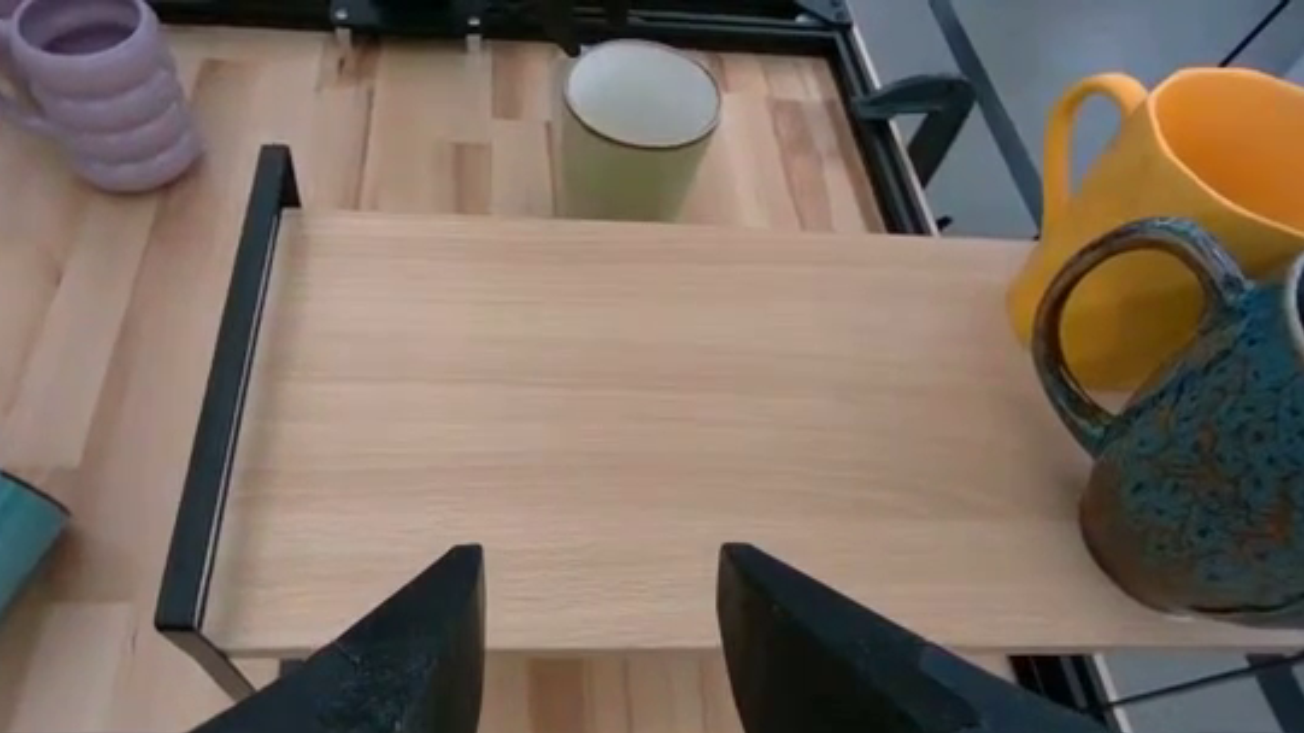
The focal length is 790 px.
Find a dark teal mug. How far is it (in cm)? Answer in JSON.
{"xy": [1199, 493], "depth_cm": 23.6}
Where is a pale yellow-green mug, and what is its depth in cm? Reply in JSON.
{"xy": [642, 92], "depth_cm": 43.1}
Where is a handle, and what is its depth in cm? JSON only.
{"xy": [1160, 232], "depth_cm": 23.9}
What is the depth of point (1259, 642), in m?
0.270
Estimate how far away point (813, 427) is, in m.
0.316
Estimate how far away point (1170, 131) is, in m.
0.302
